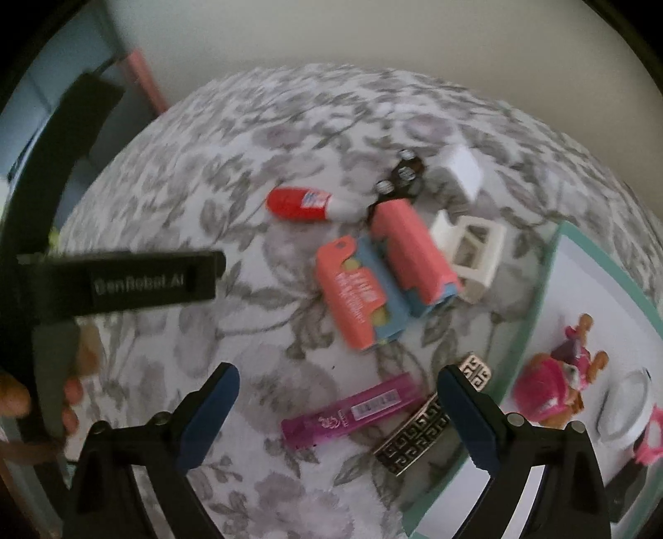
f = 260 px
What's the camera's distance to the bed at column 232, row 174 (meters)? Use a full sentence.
The bed at column 232, row 174 has a depth from the camera of 0.239 meters.
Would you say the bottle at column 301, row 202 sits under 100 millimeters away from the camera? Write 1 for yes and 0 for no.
0
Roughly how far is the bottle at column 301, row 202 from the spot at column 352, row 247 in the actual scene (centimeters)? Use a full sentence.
A string stretched from the bottle at column 301, row 202 to the spot at column 352, row 247 would measure 5.9 centimeters.
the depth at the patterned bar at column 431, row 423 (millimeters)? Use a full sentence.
The distance between the lens and the patterned bar at column 431, row 423 is 114 millimeters.
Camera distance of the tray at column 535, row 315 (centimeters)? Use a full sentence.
Relative to the camera, the tray at column 535, row 315 sits at a depth of 13.6 centimeters.
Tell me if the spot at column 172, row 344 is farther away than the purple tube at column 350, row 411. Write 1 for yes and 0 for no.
1
